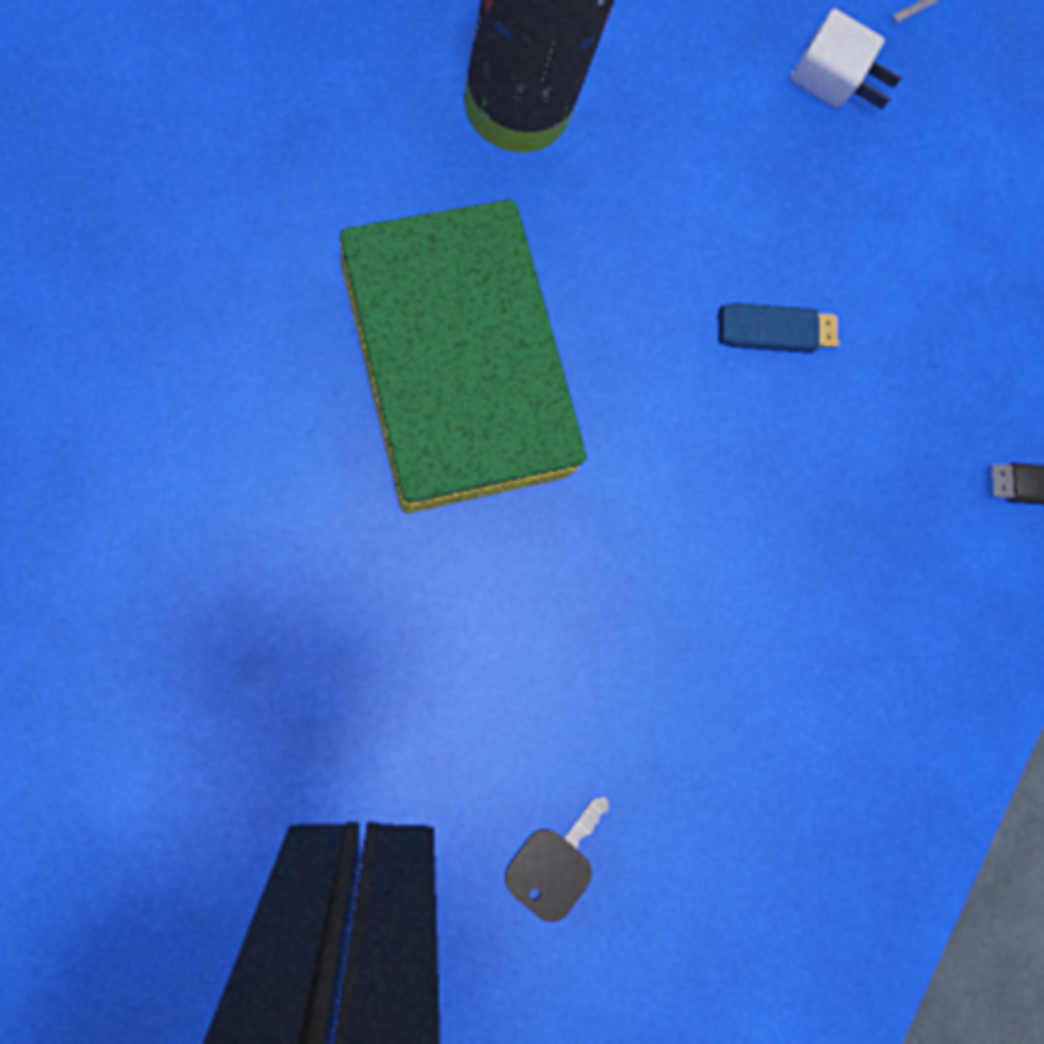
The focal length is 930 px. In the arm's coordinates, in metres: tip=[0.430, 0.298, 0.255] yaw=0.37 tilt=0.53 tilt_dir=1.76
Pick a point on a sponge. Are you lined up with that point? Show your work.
Sponge: pixel (460, 355)
Spot straight below the gripper: (357, 737)
Gap right in the picture ≈ 0.033 m
Gap up in the picture ≈ 0.141 m
Picture right, in the arm's axes = (cos(yaw), sin(yaw)) = (cos(0.37), sin(0.37)) = (0.932, 0.362)
Picture up, in the arm's axes = (-sin(yaw), cos(yaw)) = (-0.362, 0.932)
Move = gap right × picture right + gap up × picture up = 0.033 × (0.932, 0.362) + 0.141 × (-0.362, 0.932) = (-0.020, 0.143) m
Target = tip + move = (0.430, 0.298) + (-0.020, 0.143) = (0.410, 0.441) m
Length of the move = √((-0.020)² + 0.143²) = 0.144 m
Lined up (within 0.02 m)? 0.144 ≥ 0.02, so no
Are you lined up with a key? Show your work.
Key: pixel (553, 866)
Spot straight below the gripper: (357, 737)
Gap right in the picture ≈ 0.073 m
Gap up in the picture ≈ -0.047 m
Picture right, in the arm's axes = (cos(yaw), sin(yaw)) = (cos(0.37), sin(0.37)) = (0.932, 0.362)
Picture up, in the arm's axes = (-sin(yaw), cos(yaw)) = (-0.362, 0.932)
Move = gap right × picture right + gap up × picture up = 0.073 × (0.932, 0.362) + (-0.047) × (-0.362, 0.932) = (0.085, -0.017) m
Target = tip + move = (0.430, 0.298) + (0.085, -0.017) = (0.515, 0.281) m
Length of the move = √(0.085² + (-0.017)²) = 0.087 m
Lined up (within 0.02 m)? 0.087 ≥ 0.02, so no
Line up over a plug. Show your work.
Plug: pixel (775, 327)
Spot straight below the gripper: (357, 737)
Gap right in the picture ≈ 0.167 m
Gap up in the picture ≈ 0.168 m
Picture right, in the arm's axes = (cos(yaw), sin(yaw)) = (cos(0.37), sin(0.37)) = (0.932, 0.362)
Picture up, in the arm's axes = (-sin(yaw), cos(yaw)) = (-0.362, 0.932)
Move = gap right × picture right + gap up × picture up = 0.167 × (0.932, 0.362) + 0.168 × (-0.362, 0.932) = (0.095, 0.217) m
Target = tip + move = (0.430, 0.298) + (0.095, 0.217) = (0.525, 0.515) m
Length of the move = √(0.095² + 0.217²) = 0.237 m
Already lined up (within 0.02 m)? 0.237 ≥ 0.02, so no
